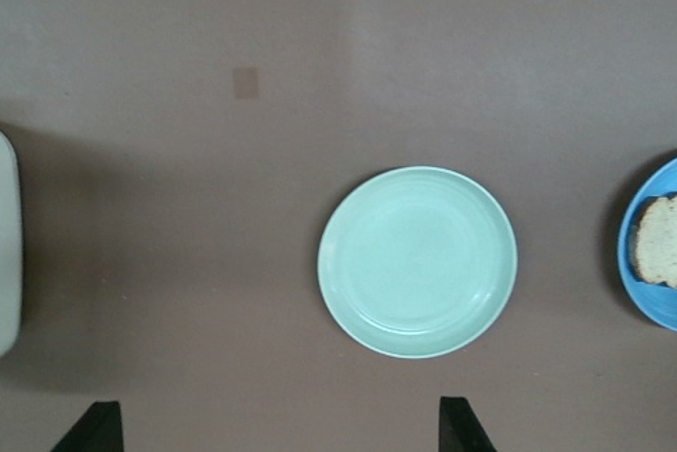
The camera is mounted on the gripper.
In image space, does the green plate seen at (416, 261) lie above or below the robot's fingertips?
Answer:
above
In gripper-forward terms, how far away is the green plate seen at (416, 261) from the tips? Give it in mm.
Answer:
roughly 385 millimeters
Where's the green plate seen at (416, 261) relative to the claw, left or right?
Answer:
right
